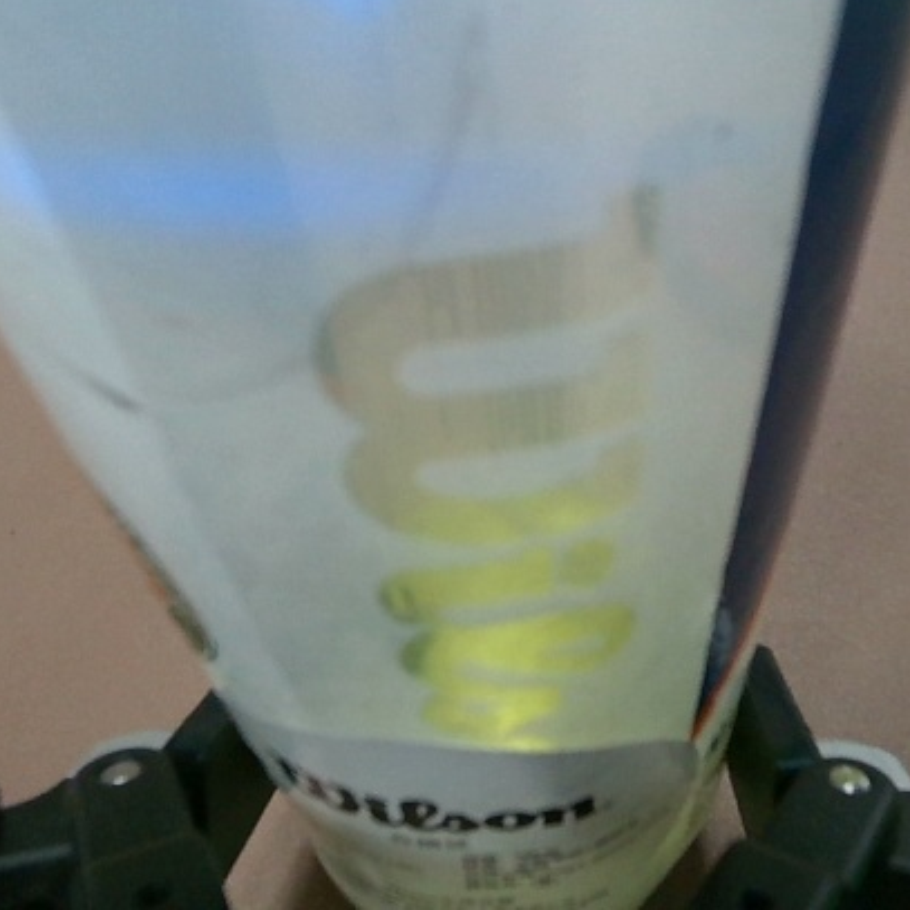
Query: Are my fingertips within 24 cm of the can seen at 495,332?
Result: yes
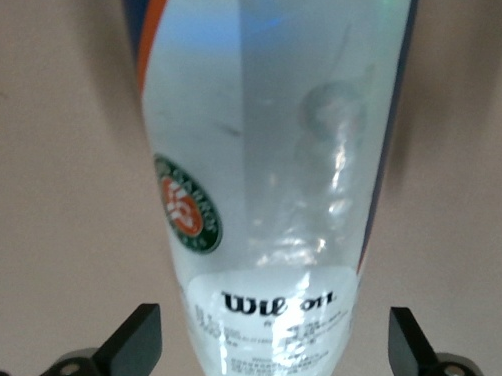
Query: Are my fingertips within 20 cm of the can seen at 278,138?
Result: yes
